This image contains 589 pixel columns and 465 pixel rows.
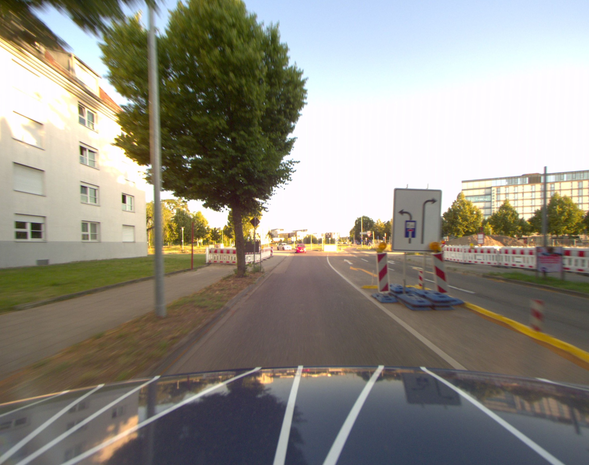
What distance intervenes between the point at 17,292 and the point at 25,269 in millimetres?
8518

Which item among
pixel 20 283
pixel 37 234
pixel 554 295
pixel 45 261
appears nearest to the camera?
pixel 554 295

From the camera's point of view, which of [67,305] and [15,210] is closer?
[67,305]

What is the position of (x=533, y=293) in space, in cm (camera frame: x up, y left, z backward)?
(-198, -776, -739)

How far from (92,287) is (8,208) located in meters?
9.59

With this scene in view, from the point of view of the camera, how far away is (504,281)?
9.01 meters

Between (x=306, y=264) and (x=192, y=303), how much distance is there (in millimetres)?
13033

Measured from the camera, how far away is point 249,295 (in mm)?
7950

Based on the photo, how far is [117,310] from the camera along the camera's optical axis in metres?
5.72

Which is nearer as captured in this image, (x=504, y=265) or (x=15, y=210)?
(x=504, y=265)

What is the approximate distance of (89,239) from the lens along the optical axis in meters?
17.5

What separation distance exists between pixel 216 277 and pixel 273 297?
4.95 meters

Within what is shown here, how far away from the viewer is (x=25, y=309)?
18.2 feet

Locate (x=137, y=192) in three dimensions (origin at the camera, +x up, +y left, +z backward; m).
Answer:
(3.56, 14.37, -22.63)

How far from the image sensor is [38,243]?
14.1 metres

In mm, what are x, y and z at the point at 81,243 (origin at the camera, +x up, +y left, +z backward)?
(-816, 14510, -16682)

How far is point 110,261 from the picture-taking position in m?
17.8

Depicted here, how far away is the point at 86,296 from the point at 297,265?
41.2ft

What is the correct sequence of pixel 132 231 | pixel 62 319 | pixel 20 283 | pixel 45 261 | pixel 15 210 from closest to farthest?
1. pixel 62 319
2. pixel 20 283
3. pixel 15 210
4. pixel 45 261
5. pixel 132 231

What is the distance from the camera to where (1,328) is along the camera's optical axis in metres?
4.51

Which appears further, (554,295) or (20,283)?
(20,283)

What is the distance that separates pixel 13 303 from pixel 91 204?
1459 cm

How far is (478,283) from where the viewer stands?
917 cm
